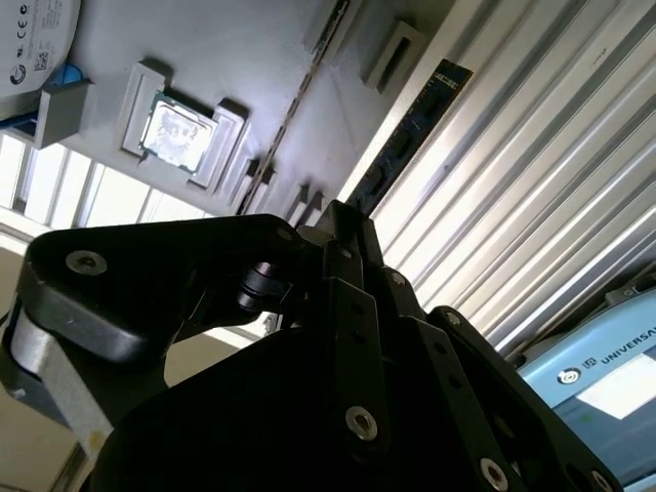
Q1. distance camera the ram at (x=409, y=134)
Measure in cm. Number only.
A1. 14.0

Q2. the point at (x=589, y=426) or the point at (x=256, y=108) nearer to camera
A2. point at (x=256, y=108)

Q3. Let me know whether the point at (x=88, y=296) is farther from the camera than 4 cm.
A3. yes

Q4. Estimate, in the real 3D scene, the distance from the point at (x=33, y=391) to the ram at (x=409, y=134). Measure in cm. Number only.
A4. 12.4

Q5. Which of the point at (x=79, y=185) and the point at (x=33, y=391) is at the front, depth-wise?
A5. point at (x=33, y=391)

